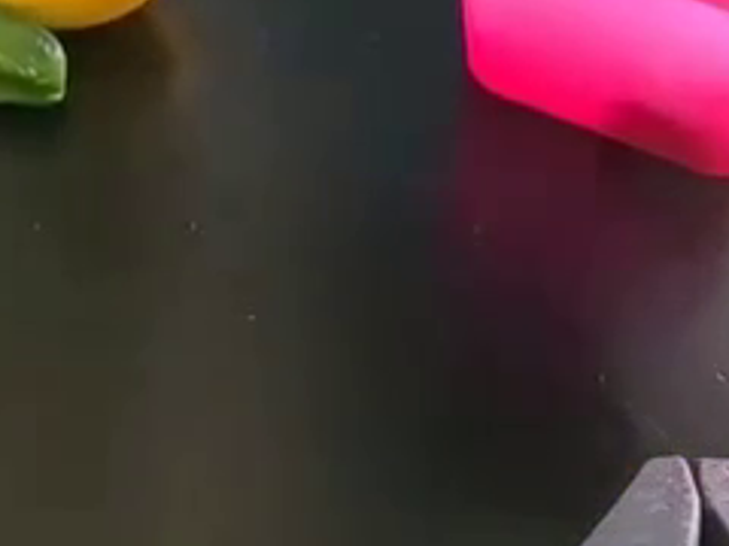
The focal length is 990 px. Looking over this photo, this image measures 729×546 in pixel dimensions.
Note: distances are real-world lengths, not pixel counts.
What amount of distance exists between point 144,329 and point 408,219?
0.270 ft

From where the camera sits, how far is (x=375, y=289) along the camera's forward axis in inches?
11.58

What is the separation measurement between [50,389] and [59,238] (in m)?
0.051

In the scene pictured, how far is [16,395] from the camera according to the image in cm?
27.2

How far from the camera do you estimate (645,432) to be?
0.262 meters

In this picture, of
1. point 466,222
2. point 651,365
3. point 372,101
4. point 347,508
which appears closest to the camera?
point 347,508

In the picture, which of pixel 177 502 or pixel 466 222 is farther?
pixel 466 222

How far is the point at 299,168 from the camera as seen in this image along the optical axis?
326mm

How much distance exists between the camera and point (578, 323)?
287 mm

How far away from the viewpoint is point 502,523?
246 millimetres

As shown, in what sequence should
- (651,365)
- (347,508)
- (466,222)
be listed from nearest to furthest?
(347,508) → (651,365) → (466,222)

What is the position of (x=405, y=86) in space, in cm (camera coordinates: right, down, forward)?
(1.6, -6.4, 35.3)

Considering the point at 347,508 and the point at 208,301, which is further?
the point at 208,301

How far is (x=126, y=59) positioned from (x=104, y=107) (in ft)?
0.080

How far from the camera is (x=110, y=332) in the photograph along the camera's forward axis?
0.933ft

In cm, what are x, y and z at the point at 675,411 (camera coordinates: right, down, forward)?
(8.7, 3.9, 26.7)

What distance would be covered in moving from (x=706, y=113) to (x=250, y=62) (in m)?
0.155

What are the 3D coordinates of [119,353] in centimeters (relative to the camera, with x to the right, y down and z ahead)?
(-6.1, 2.2, 28.0)

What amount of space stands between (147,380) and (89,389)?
0.014 meters

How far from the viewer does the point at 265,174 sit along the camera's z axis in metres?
0.323

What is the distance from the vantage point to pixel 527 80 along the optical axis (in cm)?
33.4

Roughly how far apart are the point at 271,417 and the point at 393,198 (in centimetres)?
8.6
